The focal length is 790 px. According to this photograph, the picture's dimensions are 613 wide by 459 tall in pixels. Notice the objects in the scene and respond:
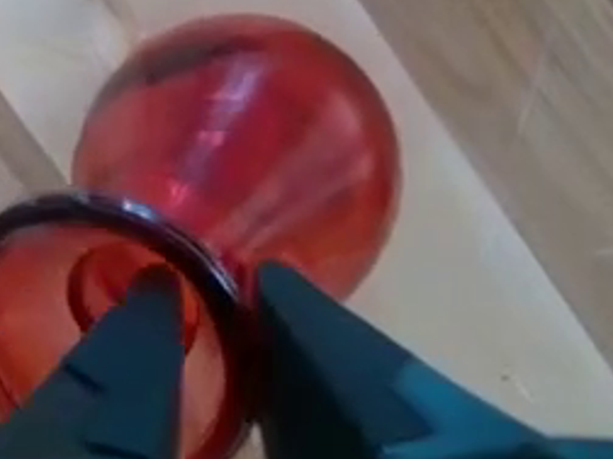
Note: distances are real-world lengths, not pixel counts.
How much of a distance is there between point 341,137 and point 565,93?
0.06 metres

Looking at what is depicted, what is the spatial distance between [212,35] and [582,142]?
0.276 ft

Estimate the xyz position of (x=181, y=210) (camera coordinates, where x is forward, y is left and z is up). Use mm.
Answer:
(116, 19, 3)

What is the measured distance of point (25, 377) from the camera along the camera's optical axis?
0.11 metres

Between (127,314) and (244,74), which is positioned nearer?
(127,314)

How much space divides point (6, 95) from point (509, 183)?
0.415 ft

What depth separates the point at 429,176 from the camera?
0.631 ft

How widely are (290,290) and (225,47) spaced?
75 millimetres

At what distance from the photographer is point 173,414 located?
2.80 inches

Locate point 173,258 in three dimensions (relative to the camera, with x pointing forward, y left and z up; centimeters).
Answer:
(9.9, 1.7, -0.4)

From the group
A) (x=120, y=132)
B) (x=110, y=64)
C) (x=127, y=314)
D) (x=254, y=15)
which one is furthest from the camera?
(x=110, y=64)

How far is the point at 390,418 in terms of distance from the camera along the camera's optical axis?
2.68 inches

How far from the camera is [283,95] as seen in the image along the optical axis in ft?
0.48

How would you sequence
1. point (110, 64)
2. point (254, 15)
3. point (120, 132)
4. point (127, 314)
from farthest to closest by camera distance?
point (110, 64) > point (254, 15) > point (120, 132) > point (127, 314)

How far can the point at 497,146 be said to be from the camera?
188 mm

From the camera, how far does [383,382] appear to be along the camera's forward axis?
0.244ft

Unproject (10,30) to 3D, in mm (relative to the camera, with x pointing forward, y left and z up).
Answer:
(191, 76, 51)

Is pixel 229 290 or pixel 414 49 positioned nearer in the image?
pixel 229 290

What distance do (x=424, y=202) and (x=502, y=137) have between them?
0.075 feet

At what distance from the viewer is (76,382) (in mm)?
68

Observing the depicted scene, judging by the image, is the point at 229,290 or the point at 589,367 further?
the point at 589,367

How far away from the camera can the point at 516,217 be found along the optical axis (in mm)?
194
